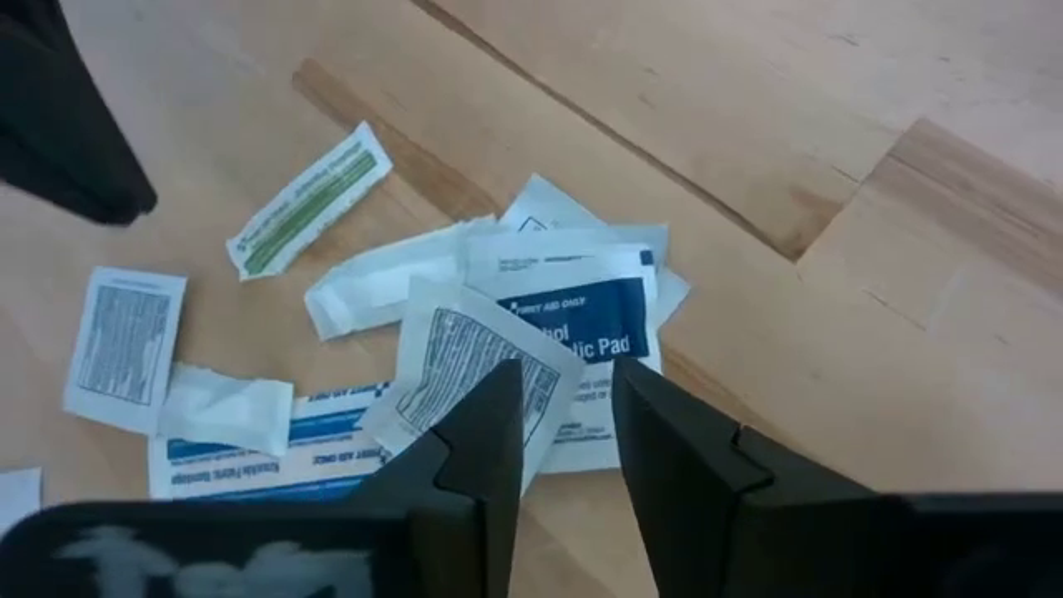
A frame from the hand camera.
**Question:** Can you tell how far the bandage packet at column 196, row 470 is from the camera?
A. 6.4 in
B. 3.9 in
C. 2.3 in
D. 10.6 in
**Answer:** A

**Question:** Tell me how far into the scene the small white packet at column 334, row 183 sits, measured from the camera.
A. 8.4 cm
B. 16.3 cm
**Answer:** B

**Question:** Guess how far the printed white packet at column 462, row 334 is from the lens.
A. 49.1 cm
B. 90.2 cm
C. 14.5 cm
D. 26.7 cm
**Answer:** C

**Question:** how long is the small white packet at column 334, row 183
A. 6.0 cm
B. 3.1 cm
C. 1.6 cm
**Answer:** A

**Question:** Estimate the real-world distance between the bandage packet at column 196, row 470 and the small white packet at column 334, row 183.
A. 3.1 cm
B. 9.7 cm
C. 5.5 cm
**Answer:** B

